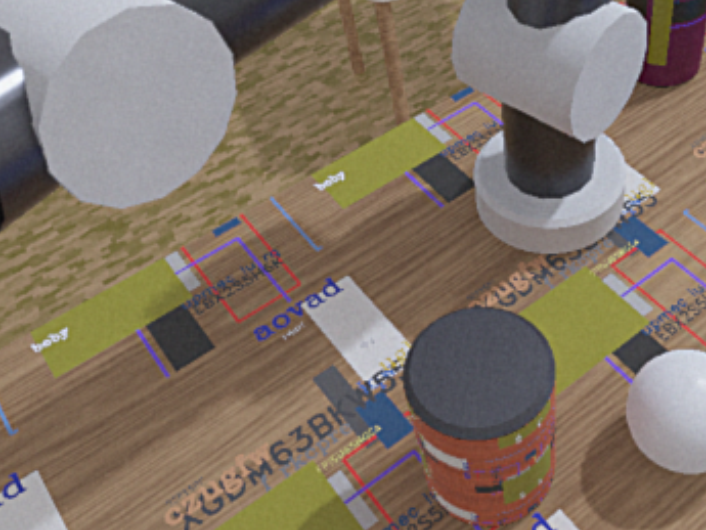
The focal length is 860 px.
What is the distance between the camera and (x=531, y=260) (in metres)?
0.580

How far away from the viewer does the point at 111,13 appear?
0.309 metres

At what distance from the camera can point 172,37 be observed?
0.328 m

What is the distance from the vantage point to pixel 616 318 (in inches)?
21.23

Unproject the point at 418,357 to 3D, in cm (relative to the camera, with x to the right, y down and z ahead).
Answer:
(3.3, 4.4, 42.0)

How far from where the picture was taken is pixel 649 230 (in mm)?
578

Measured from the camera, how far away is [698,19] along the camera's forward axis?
2.010 ft

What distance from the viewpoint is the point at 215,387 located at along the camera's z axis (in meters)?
0.564

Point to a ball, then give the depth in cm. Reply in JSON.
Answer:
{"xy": [688, 412], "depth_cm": 42.4}

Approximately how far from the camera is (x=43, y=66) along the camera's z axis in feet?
1.005
